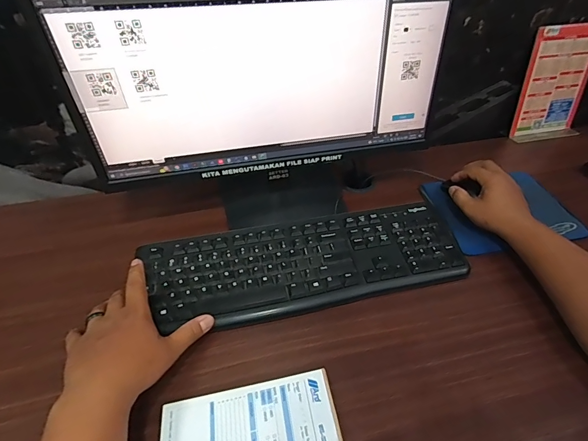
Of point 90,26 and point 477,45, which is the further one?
point 477,45

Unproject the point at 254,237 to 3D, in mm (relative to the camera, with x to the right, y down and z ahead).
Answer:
(-54, 25, 532)

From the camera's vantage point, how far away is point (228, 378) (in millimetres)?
400

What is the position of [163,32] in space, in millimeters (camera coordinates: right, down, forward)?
(-146, -214, 429)

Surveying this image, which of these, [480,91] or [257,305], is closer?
[257,305]

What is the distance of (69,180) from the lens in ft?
2.205

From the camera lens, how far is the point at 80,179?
67.6cm

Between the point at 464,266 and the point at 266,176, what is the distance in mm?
341

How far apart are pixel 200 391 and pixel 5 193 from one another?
528 mm

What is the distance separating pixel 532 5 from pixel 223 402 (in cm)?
77.6

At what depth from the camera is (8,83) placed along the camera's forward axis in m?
0.555

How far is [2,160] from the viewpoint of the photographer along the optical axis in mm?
626

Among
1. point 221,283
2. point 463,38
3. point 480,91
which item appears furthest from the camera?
point 480,91

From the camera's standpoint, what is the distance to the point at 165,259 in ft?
1.677

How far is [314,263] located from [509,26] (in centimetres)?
55.0

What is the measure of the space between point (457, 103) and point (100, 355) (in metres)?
0.712

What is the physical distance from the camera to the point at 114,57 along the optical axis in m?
0.435

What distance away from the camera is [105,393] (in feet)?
1.046

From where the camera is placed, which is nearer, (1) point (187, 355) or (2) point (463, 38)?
(1) point (187, 355)

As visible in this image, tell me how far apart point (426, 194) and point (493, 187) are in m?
0.120

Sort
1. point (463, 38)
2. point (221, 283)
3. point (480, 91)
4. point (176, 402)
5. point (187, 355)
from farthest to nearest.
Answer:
1. point (480, 91)
2. point (463, 38)
3. point (221, 283)
4. point (187, 355)
5. point (176, 402)

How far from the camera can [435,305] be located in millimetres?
453

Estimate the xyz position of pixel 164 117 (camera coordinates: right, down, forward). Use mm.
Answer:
(-167, -134, 492)
